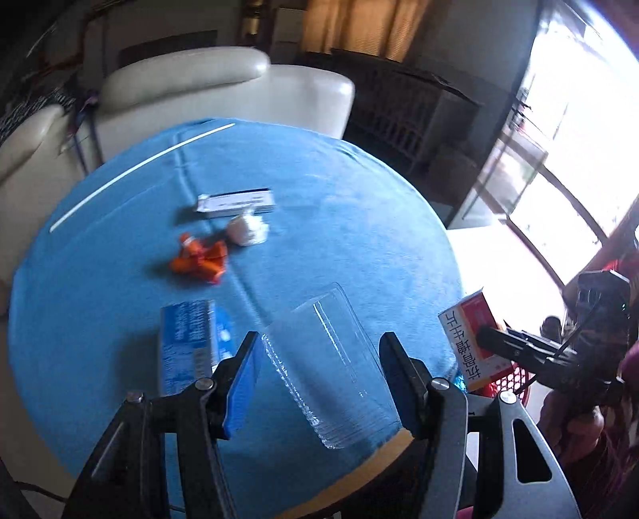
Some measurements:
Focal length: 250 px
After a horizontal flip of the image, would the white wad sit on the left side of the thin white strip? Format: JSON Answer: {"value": "yes"}
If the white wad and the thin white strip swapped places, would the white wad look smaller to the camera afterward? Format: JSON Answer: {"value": "yes"}
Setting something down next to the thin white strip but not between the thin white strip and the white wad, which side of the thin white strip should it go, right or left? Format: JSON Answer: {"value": "left"}
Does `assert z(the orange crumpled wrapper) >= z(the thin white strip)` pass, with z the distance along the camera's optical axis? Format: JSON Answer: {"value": "no"}
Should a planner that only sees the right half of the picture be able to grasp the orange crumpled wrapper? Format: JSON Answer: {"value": "no"}
